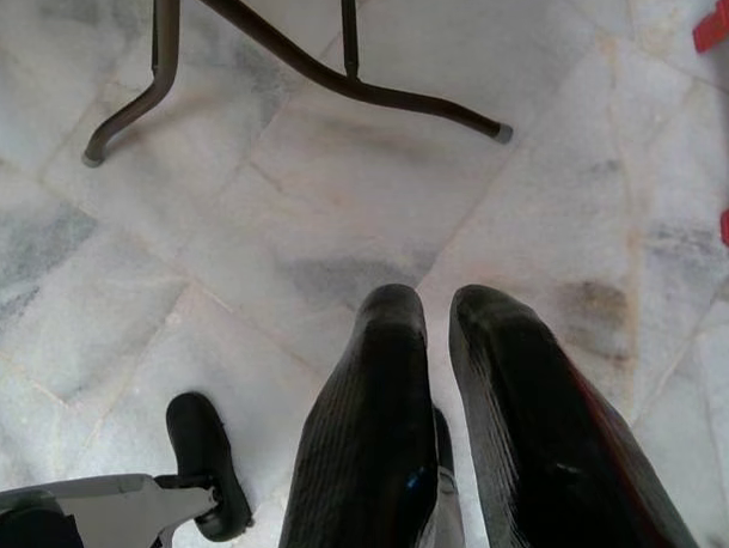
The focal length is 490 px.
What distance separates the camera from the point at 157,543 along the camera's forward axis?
45.1 centimetres

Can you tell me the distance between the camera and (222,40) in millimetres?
771

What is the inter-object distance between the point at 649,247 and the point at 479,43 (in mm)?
388

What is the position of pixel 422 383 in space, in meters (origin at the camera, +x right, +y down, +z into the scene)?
(0.008, 0.016, 0.068)

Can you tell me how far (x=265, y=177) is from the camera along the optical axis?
722 millimetres

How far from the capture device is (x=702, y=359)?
24.72 inches

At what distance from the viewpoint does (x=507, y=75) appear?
0.713 m

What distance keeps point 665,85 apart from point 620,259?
27.2 centimetres

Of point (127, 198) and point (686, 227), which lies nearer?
point (686, 227)

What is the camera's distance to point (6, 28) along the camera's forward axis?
2.802 ft

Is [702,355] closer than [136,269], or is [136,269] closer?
[702,355]

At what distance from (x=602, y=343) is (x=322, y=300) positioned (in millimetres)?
386

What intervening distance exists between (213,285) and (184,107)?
0.296m

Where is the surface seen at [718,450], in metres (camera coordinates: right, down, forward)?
(0.453, 0.225, 0.612)

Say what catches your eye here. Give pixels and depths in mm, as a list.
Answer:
- dark folding table legs [331,75]: 553 mm

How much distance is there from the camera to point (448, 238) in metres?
0.680

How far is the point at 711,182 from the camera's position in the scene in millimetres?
663
